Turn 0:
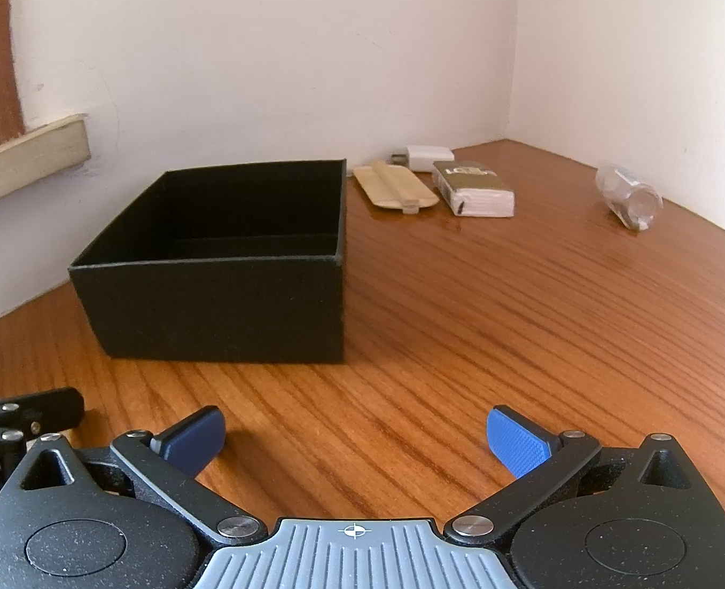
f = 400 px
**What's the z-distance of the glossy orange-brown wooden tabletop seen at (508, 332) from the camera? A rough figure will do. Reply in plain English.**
The camera's distance to the glossy orange-brown wooden tabletop seen at (508, 332) comes out to 0.18 m.

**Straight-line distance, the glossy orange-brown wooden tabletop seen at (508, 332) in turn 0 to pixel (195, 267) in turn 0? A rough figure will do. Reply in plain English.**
Between the glossy orange-brown wooden tabletop seen at (508, 332) in turn 0 and pixel (195, 267) in turn 0, the distance is 0.14 m.

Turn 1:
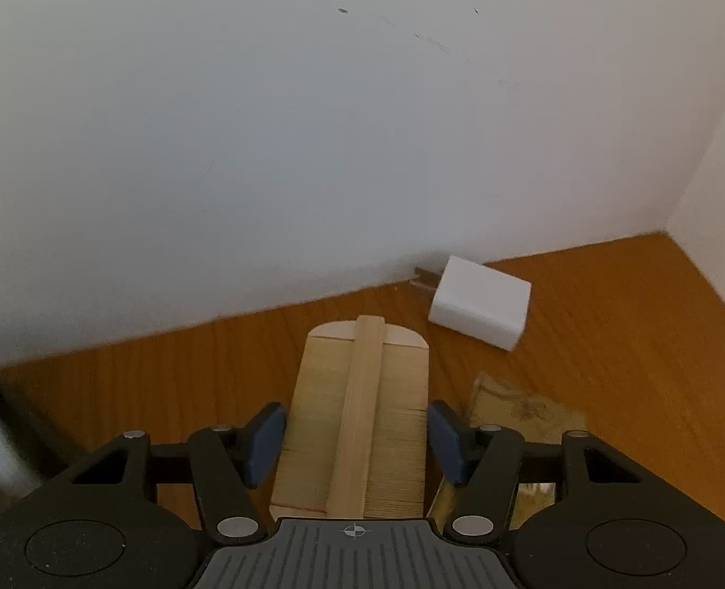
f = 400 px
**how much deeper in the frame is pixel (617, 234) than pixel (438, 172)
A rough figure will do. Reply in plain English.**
In this image, pixel (617, 234) is behind pixel (438, 172) by roughly 0.08 m.

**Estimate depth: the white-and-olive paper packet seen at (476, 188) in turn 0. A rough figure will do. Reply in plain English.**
The z-distance from the camera to the white-and-olive paper packet seen at (476, 188) in turn 0 is 0.26 m.

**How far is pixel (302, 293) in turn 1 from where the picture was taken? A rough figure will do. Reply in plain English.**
Pixel (302, 293) in turn 1 appears at a camera distance of 0.20 m.

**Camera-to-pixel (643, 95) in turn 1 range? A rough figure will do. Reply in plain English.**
Pixel (643, 95) in turn 1 sits 0.16 m from the camera.

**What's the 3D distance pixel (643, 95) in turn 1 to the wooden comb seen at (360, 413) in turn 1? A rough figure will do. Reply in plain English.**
Measured point to point, pixel (643, 95) in turn 1 and the wooden comb seen at (360, 413) in turn 1 are 0.22 m apart.

